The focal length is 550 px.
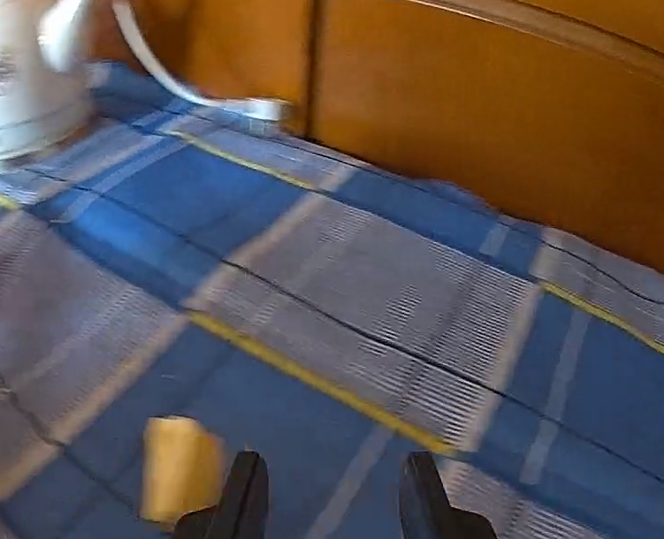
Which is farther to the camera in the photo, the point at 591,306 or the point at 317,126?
the point at 317,126

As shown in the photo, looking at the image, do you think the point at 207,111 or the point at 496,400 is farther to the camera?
the point at 207,111

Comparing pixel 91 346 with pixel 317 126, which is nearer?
pixel 91 346

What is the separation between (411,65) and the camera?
1.361 feet

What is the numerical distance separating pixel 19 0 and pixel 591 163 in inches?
18.93

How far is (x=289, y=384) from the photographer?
27.9 centimetres

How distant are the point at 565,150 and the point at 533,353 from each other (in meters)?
0.176

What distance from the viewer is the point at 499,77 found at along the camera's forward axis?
384 mm

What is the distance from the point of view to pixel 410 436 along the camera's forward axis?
10.26 inches

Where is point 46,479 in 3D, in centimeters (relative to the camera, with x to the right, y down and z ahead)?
(-13.7, 9.7, 21.9)

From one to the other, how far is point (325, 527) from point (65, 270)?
0.751 ft

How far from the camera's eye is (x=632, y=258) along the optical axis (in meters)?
0.404

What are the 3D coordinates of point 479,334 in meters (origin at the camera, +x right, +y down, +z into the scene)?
(0.089, 0.038, 0.317)

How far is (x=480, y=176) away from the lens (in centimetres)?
43.8

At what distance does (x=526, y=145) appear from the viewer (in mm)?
404

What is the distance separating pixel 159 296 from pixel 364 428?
146 millimetres

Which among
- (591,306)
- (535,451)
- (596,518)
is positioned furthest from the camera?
(591,306)

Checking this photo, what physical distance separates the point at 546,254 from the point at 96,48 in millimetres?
532

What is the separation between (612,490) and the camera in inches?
9.46

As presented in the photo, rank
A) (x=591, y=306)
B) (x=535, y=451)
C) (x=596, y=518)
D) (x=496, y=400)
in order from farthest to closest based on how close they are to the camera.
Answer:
(x=591, y=306) > (x=496, y=400) > (x=535, y=451) > (x=596, y=518)

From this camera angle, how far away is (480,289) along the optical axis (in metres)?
0.346

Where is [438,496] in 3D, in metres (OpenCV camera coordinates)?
(0.020, 0.043, 0.096)

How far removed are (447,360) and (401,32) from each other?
0.262 meters
